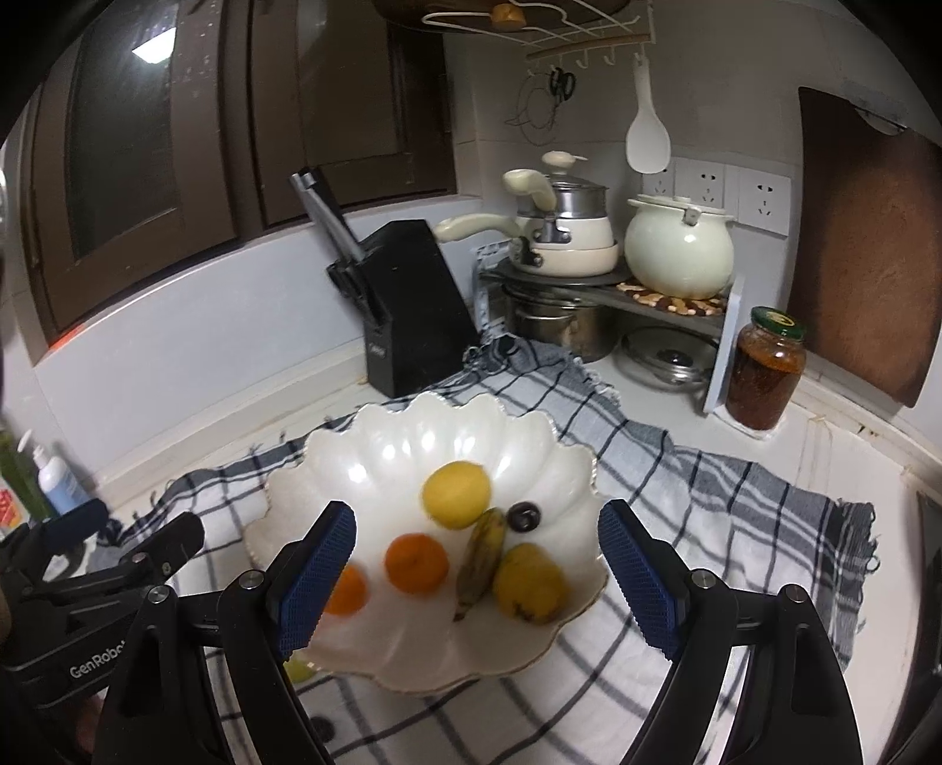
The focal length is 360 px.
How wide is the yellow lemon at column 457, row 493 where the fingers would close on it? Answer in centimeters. I'd estimate 6 centimeters.
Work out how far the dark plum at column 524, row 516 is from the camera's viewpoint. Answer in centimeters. About 29 centimeters from the camera.
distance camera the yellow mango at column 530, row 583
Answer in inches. I'd say 8 inches.
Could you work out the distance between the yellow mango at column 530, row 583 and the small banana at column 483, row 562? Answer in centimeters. 5 centimeters or so.
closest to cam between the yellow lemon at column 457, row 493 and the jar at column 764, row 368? Going with the yellow lemon.
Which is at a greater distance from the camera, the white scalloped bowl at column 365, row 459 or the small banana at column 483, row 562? The white scalloped bowl is deeper.
